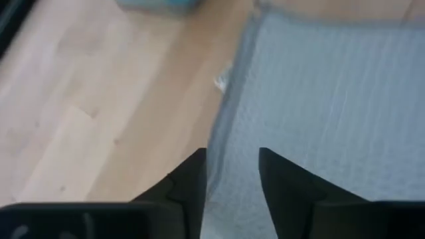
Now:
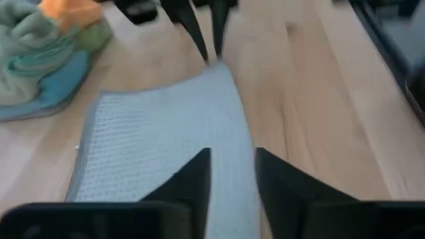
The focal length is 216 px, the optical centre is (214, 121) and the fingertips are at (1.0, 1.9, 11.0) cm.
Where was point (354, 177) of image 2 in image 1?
out of view
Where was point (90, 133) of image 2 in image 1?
[243, 75]
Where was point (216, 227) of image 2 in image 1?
out of view
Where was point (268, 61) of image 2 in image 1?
out of view
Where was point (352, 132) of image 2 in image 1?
out of view
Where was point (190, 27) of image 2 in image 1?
out of view
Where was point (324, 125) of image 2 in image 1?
out of view
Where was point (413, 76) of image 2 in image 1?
out of view
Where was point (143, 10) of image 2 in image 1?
out of view
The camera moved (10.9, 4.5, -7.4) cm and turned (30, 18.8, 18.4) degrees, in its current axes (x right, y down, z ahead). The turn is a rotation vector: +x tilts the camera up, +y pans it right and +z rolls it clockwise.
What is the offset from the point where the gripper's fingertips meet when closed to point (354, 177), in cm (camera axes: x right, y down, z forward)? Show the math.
In image 1: out of view, so can't triangulate
Depth ≈ 16.9 cm
Right of the camera ≈ 11.2 cm
Down from the camera ≈ 4.5 cm
From the fingertips = (right, down, depth) - fingertips = (11.2, 4.5, 16.9) - (1.0, 1.9, 11.0) = (10.2, 2.6, 5.9) cm
Between the fingers? no
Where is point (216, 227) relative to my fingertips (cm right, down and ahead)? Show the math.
In image 1: out of view, so can't triangulate
Depth ≈ 16.9 cm
Right of the camera = (x - centre x) · depth / focal length = (216 - 214) · 16.9 / 216 = 0.2 cm
Down from the camera = (y - centre y) · depth / focal length = (227 - 121) · 16.9 / 216 = 8.3 cm
From the fingertips = (right, down, depth) - fingertips = (0.2, 8.3, 16.9) - (1.0, 1.9, 11.0) = (-0.8, 6.4, 5.9) cm
Between the fingers? no
